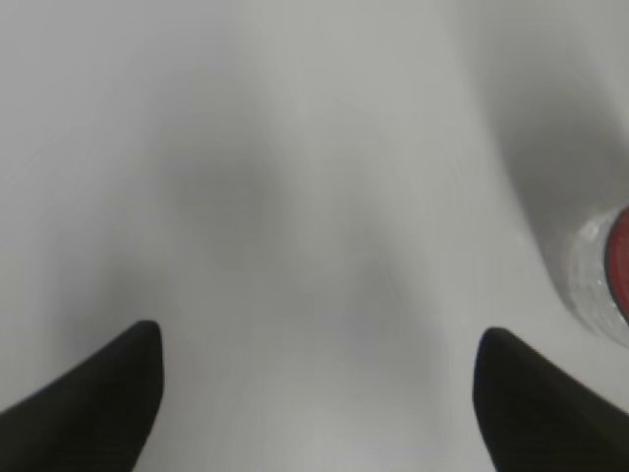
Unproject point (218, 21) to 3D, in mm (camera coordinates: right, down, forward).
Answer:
(-54, -109, 265)

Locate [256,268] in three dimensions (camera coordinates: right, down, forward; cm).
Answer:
(-2.9, 2.2, 22.7)

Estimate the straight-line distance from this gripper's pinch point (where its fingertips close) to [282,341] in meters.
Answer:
0.102

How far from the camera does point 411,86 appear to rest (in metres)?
0.248

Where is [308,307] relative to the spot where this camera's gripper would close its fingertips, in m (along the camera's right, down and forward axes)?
(-0.007, 0.007, 0.101)

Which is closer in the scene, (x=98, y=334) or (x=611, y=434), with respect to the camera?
(x=611, y=434)

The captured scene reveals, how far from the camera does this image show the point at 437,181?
9.21 inches

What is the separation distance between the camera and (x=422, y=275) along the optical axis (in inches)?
8.77

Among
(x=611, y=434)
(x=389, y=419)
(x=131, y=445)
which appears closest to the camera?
(x=611, y=434)

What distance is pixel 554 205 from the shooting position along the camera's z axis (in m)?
0.228

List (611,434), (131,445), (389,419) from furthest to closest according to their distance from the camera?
(389,419)
(131,445)
(611,434)

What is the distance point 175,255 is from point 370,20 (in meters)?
0.159

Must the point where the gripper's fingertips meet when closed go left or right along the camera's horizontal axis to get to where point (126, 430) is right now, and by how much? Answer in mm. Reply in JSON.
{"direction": "left", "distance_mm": 41}

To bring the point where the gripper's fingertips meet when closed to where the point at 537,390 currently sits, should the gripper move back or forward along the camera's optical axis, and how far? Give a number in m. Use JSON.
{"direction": "back", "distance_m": 0.029}

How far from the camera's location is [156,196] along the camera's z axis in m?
0.240

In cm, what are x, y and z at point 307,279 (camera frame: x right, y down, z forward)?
(-0.5, 2.7, 22.5)

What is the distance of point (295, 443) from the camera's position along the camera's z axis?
0.207 m

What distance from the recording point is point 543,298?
0.713 ft

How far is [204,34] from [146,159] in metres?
0.076

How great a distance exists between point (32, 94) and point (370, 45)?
7.11 inches

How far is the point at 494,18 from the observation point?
25.6 centimetres

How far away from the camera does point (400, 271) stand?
22.4 cm

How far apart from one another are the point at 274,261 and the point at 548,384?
0.497 feet

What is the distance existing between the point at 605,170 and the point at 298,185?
0.481 ft

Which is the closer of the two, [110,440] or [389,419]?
[110,440]

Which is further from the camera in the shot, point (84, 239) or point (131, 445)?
point (84, 239)

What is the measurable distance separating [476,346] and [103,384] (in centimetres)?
16.7
